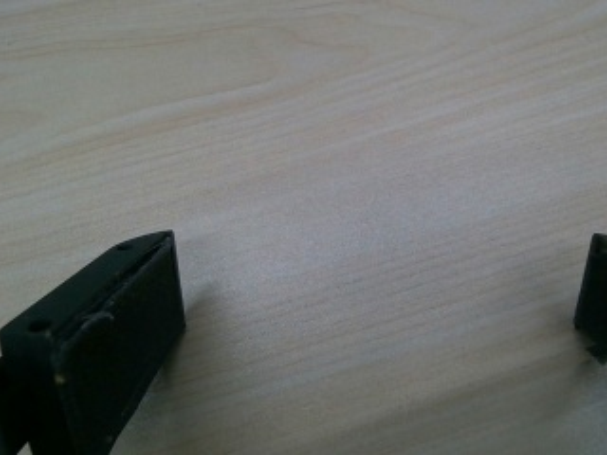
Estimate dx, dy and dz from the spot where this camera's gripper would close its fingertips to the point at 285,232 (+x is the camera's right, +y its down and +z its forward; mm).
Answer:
(-25, -6, 2)

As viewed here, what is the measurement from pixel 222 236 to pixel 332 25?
3.41 inches

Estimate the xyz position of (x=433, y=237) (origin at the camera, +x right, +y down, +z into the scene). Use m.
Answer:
(0.035, 0.003, 0.109)

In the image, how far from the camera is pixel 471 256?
105 millimetres

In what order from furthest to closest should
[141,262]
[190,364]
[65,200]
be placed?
[65,200], [190,364], [141,262]

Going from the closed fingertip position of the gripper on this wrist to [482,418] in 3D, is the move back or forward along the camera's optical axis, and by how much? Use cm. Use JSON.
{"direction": "back", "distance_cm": 2.3}

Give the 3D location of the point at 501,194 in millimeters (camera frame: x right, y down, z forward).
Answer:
(56, -9, 111)

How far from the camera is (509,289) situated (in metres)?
0.100

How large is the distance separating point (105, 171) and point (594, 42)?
164 millimetres

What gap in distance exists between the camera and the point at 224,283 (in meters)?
0.110

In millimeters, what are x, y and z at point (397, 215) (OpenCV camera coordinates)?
(26, -3, 112)

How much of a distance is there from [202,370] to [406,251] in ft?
0.194

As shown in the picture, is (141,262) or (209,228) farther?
(209,228)

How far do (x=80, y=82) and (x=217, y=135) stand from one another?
55 mm

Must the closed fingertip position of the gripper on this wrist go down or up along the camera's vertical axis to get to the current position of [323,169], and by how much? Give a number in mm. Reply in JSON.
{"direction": "up", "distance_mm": 25}

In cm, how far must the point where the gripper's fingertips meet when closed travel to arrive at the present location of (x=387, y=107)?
4.9

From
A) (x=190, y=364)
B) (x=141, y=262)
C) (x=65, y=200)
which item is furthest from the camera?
(x=65, y=200)

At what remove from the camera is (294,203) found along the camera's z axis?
0.117 meters

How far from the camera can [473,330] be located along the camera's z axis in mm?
97

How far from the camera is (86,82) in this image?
14.5cm

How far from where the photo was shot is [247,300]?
107 millimetres

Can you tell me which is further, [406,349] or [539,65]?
[539,65]

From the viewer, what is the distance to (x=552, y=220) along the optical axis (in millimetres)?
106

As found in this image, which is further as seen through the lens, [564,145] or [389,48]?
[389,48]

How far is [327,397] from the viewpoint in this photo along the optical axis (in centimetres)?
9.5

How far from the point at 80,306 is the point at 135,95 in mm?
96

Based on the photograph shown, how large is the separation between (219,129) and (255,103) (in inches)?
0.58
